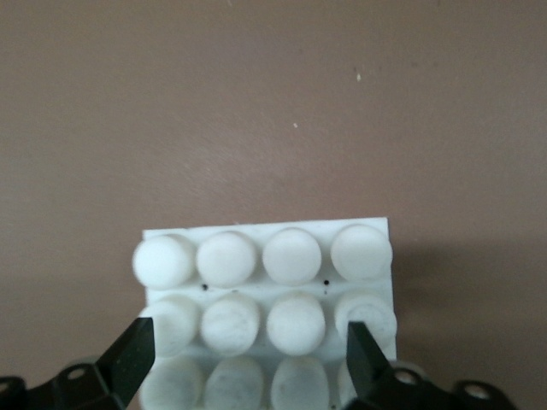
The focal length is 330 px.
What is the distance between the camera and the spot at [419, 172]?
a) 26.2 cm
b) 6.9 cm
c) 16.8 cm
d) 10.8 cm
c
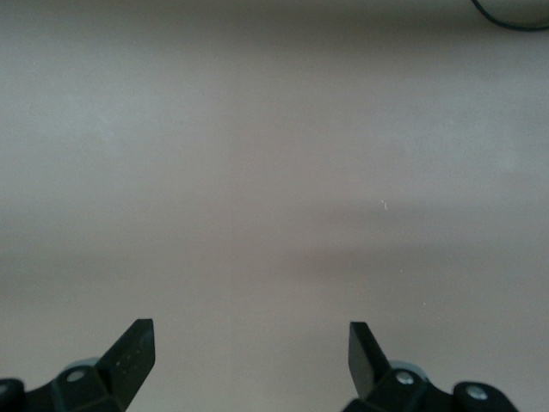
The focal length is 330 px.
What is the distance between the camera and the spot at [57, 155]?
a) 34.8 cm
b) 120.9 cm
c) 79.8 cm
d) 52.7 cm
d
